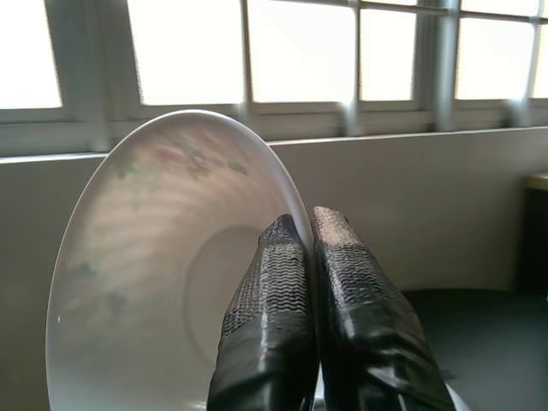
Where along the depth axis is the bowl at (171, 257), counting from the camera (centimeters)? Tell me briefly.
That's 17.3cm.
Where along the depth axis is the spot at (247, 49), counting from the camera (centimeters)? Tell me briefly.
That's 49.4cm.
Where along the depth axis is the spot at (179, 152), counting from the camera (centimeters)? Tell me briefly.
That's 14.6cm.
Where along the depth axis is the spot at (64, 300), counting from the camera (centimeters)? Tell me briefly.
That's 15.7cm.
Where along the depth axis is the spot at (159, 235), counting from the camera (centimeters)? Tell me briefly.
That's 17.1cm.
